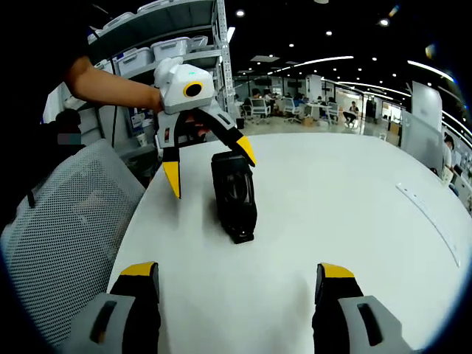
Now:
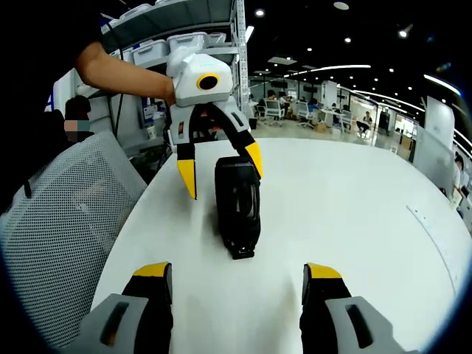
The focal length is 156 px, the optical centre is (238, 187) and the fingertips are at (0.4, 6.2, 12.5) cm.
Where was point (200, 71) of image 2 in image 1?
[186, 80]
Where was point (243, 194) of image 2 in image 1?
[238, 183]
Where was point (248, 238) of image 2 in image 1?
[247, 222]
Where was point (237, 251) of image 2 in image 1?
[237, 235]
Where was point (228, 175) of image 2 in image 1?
[223, 167]
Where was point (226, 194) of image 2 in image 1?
[223, 182]
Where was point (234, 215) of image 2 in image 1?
[232, 202]
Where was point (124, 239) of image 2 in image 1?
[127, 243]
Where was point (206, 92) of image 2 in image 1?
[192, 99]
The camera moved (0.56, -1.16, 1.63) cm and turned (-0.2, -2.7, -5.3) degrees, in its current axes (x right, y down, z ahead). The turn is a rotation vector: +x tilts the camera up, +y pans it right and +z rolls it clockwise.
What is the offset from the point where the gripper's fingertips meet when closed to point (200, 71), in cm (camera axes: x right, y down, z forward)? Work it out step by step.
Same point in image 1: (186, 80)
Lens distortion: too large to triangulate
Estimated depth ≈ 14.0 cm
Right of the camera ≈ -4.4 cm
Down from the camera ≈ -13.4 cm
From the fingertips = (right, down, depth) − fingertips = (-4.4, -13.4, 14.0) − (0.4, 6.2, 12.5) = (-4.8, -19.6, 1.5) cm
Would the fingertips close on that exact spot? no
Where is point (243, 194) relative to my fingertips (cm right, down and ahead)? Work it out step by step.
Same point in image 1: (238, 183)
Lens distortion: small
With the camera's turn undone = (238, 183) rotated by (0.2, 2.7, 5.3) degrees = (246, 183)
Shift in y = 183 − 194 = -11 px
Pixels from centre = 183 − 187 = -4 px
Depth = (focal length × move down − pixels from centre × move ahead) ÷ shift = (156 × (-1.16) − (-4) × 1.63) ÷ (-11) = (-180.96 − (-6.52)) ÷ (-11) = -174.44 ÷ (-11) = 15.9 cm
Right of the camera = (x − centre x) × depth ÷ focal length = (243 − 238) × 15.9 ÷ 156 = 0.5 cm
Down from the camera = (y − centre y) × depth ÷ focal length = (194 − 187) × 15.9 ÷ 156 = 0.7 cm
From the fingertips = (right, down, depth) − fingertips = (0.5, 0.7, 15.9) − (0.4, 6.2, 12.5) = (0.1, -5.5, 3.4) cm
Would the fingertips close on that exact spot? no
